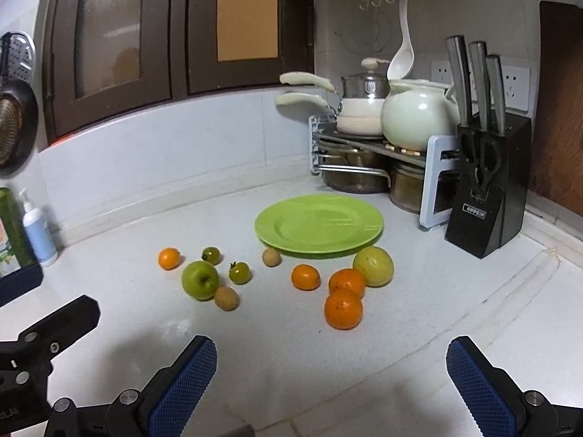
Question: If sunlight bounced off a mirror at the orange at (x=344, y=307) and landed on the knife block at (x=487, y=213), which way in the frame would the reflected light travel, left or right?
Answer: right

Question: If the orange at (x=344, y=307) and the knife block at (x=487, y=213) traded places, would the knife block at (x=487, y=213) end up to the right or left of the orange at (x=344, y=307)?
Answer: left

